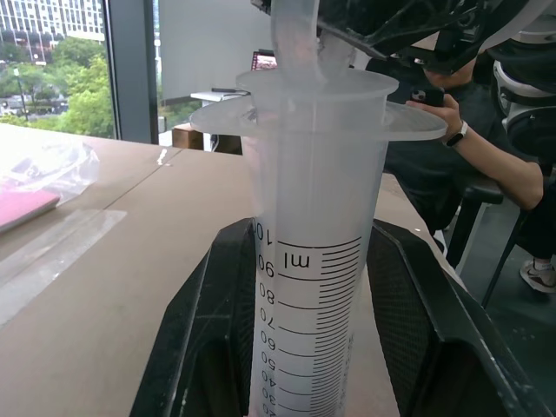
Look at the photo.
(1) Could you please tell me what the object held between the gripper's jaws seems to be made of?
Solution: It seems to be made of translucent plastic.
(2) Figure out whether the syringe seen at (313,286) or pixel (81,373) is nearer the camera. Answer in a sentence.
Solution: Checking pixel (81,373) against the syringe seen at (313,286), the one with less depth is the syringe seen at (313,286).
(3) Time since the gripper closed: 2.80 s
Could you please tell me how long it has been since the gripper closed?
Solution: 2.80 s
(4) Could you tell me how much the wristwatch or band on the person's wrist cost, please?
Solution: Sorry, the photo can't show that.
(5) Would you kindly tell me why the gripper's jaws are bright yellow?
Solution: They're actually black, not yellow.
